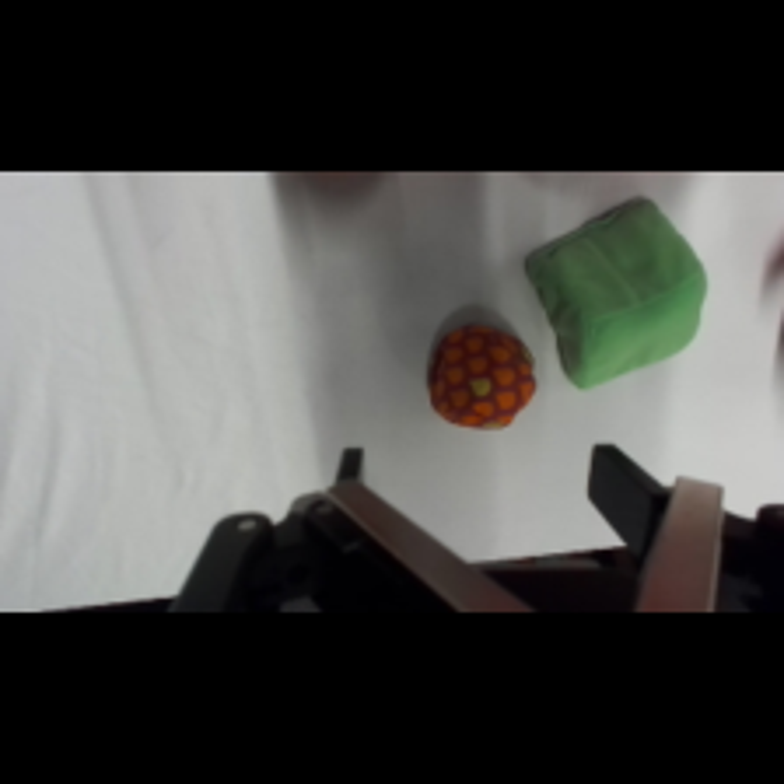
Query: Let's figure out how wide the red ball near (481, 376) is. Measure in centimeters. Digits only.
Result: 6.2
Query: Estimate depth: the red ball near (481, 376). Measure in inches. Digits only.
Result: 9.6
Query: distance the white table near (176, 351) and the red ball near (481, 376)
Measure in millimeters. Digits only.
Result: 204
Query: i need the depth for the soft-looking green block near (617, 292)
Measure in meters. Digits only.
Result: 0.247
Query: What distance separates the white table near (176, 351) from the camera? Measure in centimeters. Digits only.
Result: 28.9
